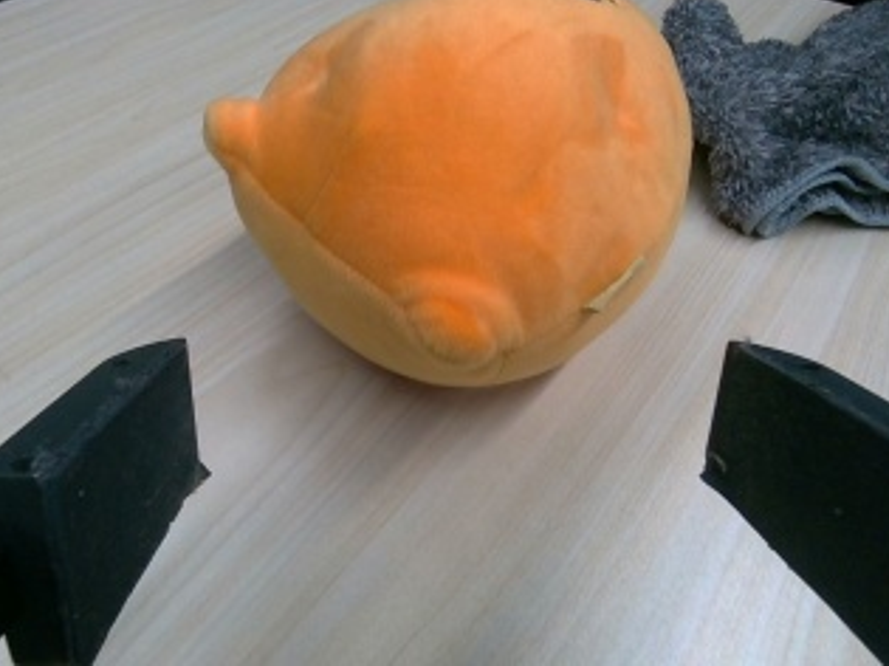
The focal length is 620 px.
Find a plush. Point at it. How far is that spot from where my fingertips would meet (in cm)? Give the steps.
Where the fingertips would meet: pixel (450, 368), depth ≈ 11.4 cm
Plush: pixel (464, 187), depth ≈ 13.9 cm
Ahead = object depth - fingertip depth = 13.9 - 11.4 = 2.5 cm
Right of the fingertips ≈ 0.5 cm
Down from the fingertips ≈ -3.9 cm
Straight-line distance = √(ahead² + right² + down²) = √(2.5² + 0.5² + (-3.9)²) = 4.7 cm
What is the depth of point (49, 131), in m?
0.302
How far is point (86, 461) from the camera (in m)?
0.066
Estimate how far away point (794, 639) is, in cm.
16.0
